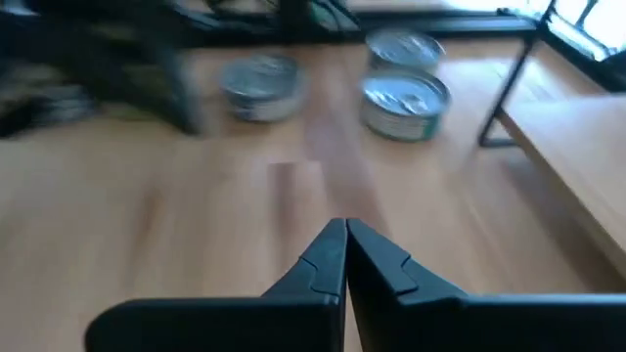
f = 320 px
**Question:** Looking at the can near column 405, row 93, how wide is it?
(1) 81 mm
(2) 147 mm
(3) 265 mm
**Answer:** 1

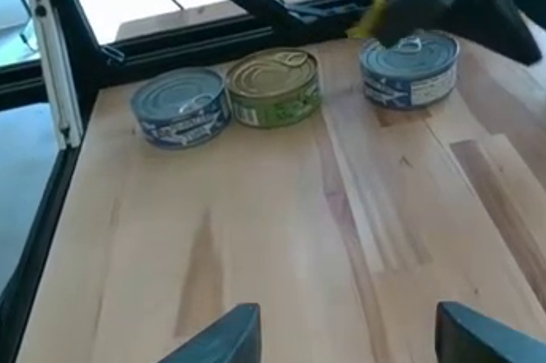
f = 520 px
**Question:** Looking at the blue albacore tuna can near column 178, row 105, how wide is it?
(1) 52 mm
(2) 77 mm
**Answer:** 2

